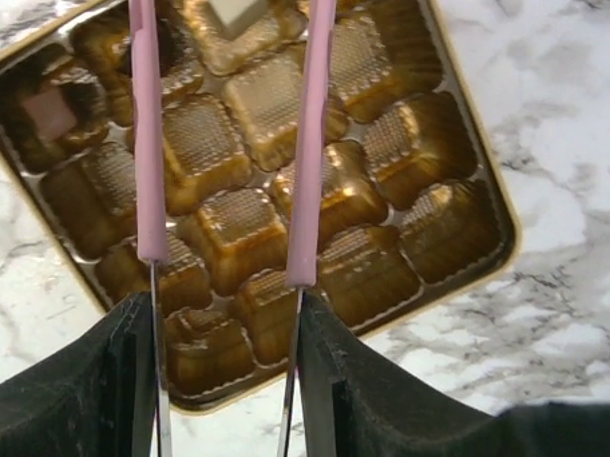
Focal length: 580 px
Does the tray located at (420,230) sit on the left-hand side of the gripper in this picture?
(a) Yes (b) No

b

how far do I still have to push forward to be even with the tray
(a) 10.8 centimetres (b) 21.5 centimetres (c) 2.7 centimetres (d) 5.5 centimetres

a

